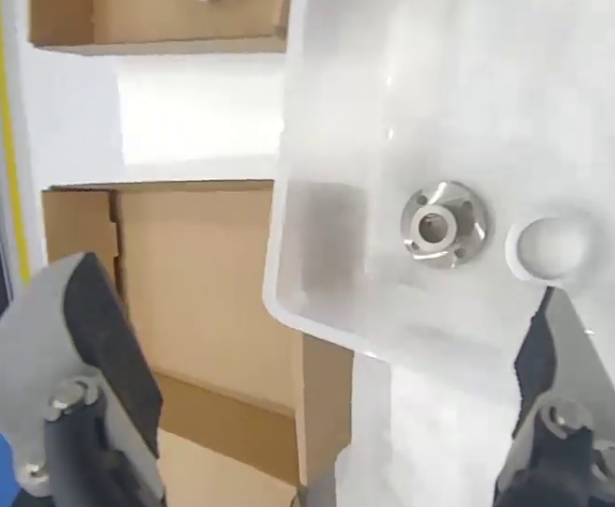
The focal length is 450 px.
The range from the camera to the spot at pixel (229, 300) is 399 mm.
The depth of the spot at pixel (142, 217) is 449 mm.
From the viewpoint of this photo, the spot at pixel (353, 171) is 316 mm away.
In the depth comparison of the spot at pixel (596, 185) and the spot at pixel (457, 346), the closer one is the spot at pixel (596, 185).
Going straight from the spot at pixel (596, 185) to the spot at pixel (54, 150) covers 1588 mm.
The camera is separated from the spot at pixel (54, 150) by 1449 mm.
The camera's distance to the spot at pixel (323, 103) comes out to 276 mm.
